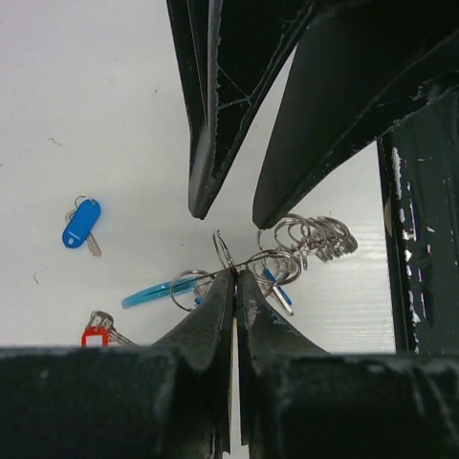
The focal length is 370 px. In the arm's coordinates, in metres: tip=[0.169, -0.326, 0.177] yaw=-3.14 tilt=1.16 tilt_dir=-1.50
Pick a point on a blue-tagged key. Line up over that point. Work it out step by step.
Blue-tagged key: at (78, 229)
Going straight down, the gripper lands at: (267, 306)
Offset right in the image ≈ -0.166 m
Offset up in the image ≈ 0.070 m
Image right, in the arm's axes = (cos(yaw), sin(yaw)) = (cos(-3.14), sin(-3.14)) = (-1.000, -0.002)
Image up, in the arm's axes = (-sin(yaw), cos(yaw)) = (0.002, -1.000)
Move = offset right × image right + offset up × image up = -0.166 × (-1.000, -0.002) + 0.070 × (0.002, -1.000) = (0.166, -0.070) m
Goal = tip + move = (0.169, -0.326) + (0.166, -0.070) = (0.335, -0.396) m
Length of the move = √(0.166² + (-0.070)²) = 0.180 m
Already lined up (within 0.02 m)? 0.180 ≥ 0.02, so no
